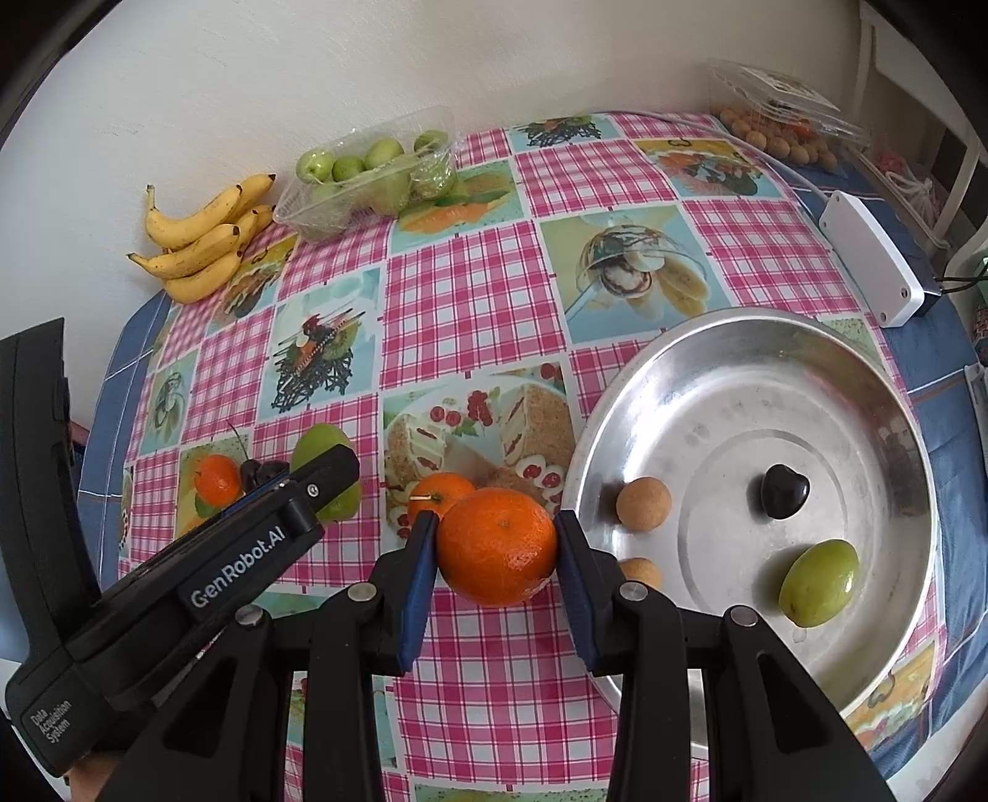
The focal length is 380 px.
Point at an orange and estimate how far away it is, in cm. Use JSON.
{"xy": [497, 545], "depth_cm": 9.9}
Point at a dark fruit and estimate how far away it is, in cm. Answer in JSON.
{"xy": [785, 490], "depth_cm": 14.2}
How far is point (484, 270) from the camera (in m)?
0.256
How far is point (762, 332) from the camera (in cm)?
16.6
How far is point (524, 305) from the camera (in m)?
0.238
